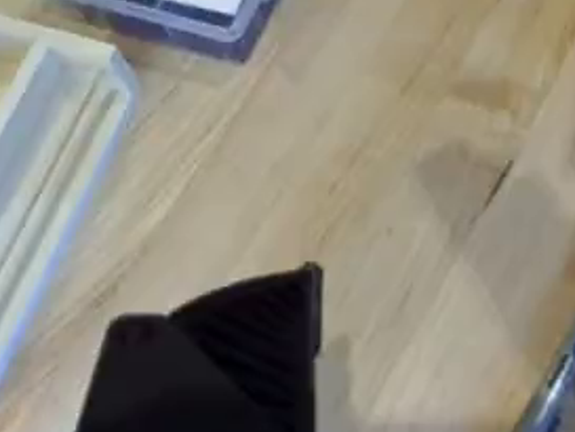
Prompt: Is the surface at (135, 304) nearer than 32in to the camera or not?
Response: yes

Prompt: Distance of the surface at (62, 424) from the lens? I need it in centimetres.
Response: 36.1cm

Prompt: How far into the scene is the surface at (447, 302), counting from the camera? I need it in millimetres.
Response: 349mm

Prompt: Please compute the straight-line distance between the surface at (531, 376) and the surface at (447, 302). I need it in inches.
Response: 1.9in

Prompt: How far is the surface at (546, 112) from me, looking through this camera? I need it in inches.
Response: 14.8in

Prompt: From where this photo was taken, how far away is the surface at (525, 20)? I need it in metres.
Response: 0.396m

